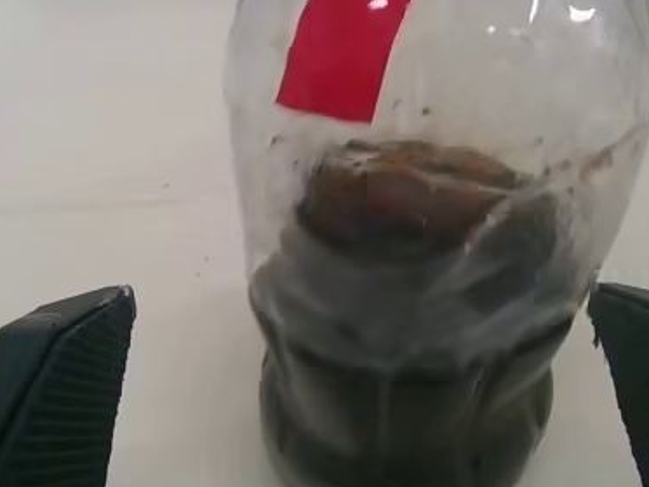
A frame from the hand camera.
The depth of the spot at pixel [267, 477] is 143mm.
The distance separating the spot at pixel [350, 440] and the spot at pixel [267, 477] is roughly 34mm.
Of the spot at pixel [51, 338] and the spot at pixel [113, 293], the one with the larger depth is the spot at pixel [113, 293].
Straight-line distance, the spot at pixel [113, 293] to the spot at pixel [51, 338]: 23mm.
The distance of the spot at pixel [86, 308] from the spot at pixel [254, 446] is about 71mm.
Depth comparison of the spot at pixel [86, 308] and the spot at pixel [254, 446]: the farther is the spot at pixel [254, 446].
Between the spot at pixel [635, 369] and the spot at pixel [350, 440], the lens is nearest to the spot at pixel [635, 369].
